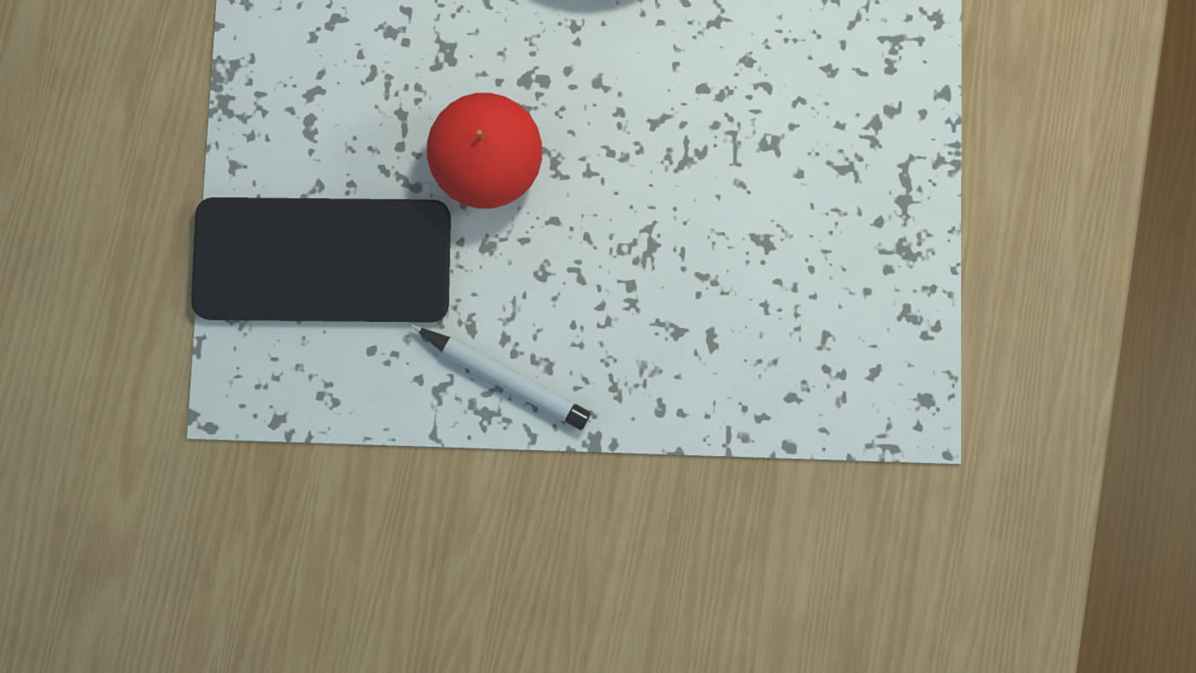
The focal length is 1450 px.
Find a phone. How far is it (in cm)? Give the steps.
Location: (321, 260)
Edge pixels: (193, 258), (450, 261)
Span in pixels = sqrt((450 - 193)^2 + (261 - 258)^2) = 257 px
True span ≈ 14.7 cm
Distance = focal length * true span / span in pixels = 1450 * 14.7 / 257 = 82.9 cm
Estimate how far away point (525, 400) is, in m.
0.824
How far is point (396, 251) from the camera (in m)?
0.833
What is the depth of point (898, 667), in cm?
81.6
